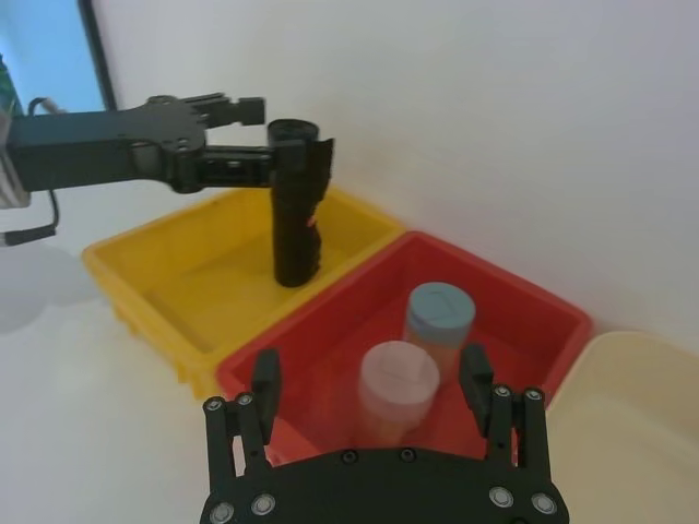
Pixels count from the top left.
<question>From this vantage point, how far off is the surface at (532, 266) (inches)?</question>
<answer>roughly 15 inches</answer>
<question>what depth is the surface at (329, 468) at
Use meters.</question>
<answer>roughly 0.11 meters</answer>
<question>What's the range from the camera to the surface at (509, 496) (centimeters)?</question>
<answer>roughly 10 centimeters</answer>
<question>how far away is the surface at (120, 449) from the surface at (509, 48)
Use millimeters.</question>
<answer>roughly 408 millimeters</answer>
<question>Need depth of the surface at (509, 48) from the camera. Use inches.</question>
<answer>roughly 12 inches</answer>
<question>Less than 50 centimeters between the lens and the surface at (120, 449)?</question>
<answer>yes</answer>
